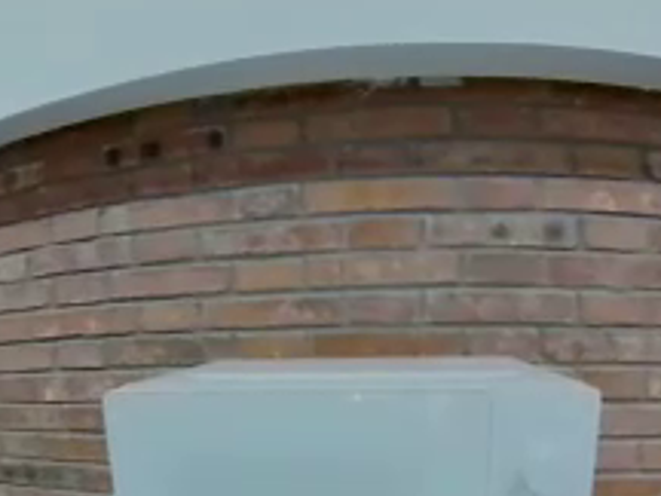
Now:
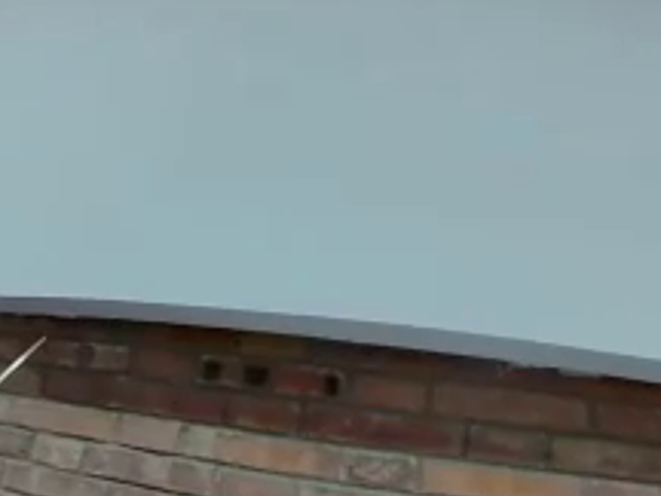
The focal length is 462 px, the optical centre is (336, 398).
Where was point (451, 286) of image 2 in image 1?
[283, 16]
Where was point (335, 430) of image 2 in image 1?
[224, 177]
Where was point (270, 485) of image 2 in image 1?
[179, 238]
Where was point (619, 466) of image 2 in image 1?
[491, 163]
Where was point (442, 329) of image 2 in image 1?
[279, 53]
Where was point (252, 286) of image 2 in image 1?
[117, 64]
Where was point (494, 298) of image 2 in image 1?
[322, 17]
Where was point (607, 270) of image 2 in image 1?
out of view
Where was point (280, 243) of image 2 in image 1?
[135, 23]
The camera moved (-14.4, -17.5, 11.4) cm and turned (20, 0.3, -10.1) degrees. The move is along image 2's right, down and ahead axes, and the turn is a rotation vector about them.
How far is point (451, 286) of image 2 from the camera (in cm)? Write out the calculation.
Same point in image 1: (283, 16)
Lens distortion: too large to triangulate
Depth ≈ 56.1 cm
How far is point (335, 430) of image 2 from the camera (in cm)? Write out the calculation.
Same point in image 1: (224, 177)
Lens distortion: too large to triangulate
Depth ≈ 68.8 cm
